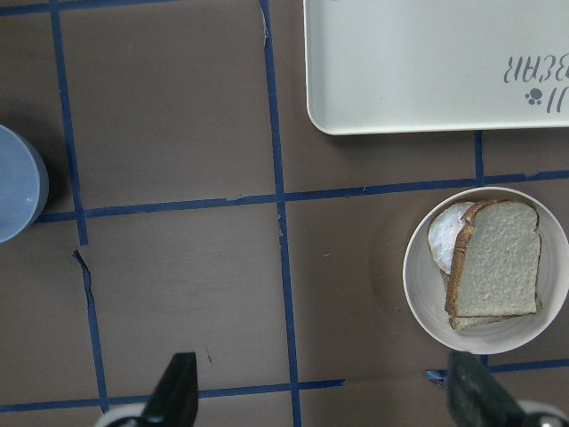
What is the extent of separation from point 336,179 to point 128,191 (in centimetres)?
24.8

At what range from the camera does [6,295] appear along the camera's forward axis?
50.0cm

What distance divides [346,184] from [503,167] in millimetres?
191

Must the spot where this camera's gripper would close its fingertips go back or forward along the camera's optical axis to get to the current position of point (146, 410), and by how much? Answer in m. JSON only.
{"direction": "back", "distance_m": 0.047}

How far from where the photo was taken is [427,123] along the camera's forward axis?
0.49m

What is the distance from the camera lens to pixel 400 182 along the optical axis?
0.49 metres

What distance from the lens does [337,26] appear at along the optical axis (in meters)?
0.47

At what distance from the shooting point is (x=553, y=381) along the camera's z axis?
524 millimetres

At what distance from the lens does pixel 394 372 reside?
51.8cm

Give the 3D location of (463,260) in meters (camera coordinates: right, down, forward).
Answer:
(0.195, 0.050, 0.454)

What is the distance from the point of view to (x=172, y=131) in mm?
484

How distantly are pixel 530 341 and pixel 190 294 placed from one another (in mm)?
429

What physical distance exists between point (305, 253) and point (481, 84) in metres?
0.29

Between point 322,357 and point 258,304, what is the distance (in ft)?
0.34

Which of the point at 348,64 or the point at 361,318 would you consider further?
the point at 361,318

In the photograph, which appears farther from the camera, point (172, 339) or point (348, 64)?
point (172, 339)

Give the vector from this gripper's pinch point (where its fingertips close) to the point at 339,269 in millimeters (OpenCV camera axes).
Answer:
(51, 9, 343)

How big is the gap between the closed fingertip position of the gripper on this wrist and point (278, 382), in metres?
0.39

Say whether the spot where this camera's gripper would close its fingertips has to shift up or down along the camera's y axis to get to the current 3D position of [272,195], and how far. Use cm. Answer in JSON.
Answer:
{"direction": "up", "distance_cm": 8.1}

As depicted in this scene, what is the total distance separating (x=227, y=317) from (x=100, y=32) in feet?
1.20

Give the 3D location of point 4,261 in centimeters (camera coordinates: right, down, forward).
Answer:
(-34.1, 5.7, 49.6)

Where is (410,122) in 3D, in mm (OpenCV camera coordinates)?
(145, -109, 485)

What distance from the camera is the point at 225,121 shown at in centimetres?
48.3

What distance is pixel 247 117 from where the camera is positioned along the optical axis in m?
0.48
